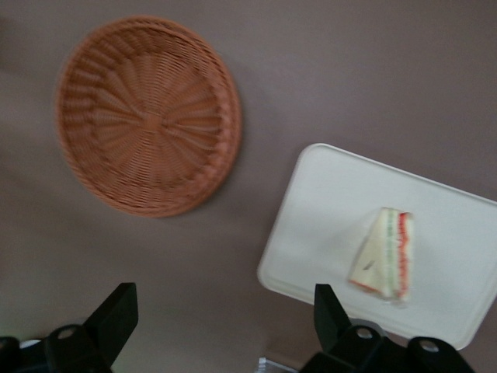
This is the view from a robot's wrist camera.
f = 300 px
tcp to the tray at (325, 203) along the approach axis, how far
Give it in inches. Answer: Roughly 13 inches.
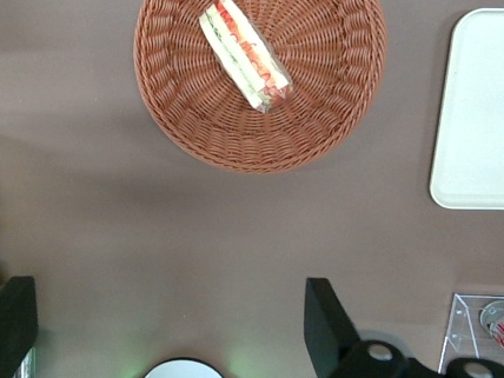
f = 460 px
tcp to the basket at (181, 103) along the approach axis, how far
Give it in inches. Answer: Roughly 17 inches.
